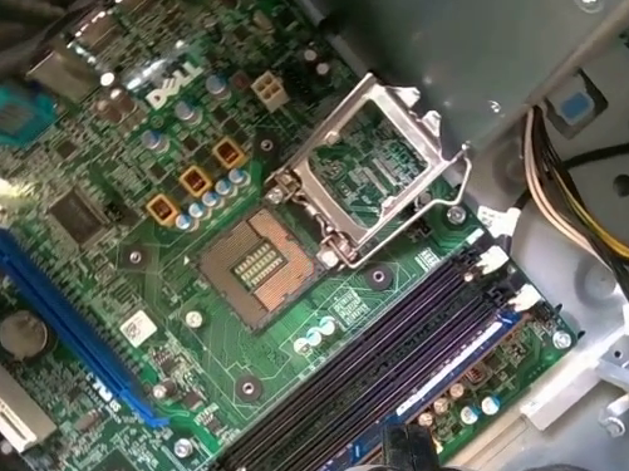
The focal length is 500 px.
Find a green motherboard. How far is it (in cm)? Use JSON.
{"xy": [127, 202], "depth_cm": 21.4}
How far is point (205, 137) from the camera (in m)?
0.214
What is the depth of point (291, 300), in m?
0.215
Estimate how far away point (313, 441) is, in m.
0.212
